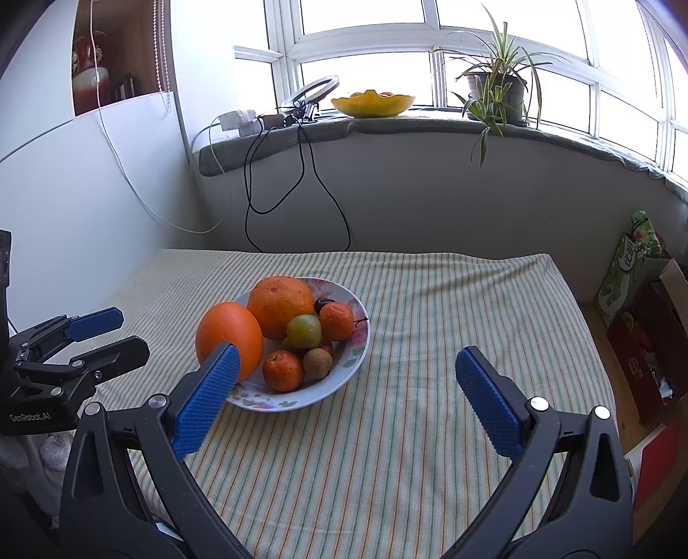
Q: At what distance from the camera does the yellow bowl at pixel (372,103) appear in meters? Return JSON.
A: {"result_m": 0.446}
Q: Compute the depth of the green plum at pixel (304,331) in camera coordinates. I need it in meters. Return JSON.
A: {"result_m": 0.223}
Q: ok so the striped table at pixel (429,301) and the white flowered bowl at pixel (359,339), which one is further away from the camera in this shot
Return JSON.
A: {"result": "striped table"}
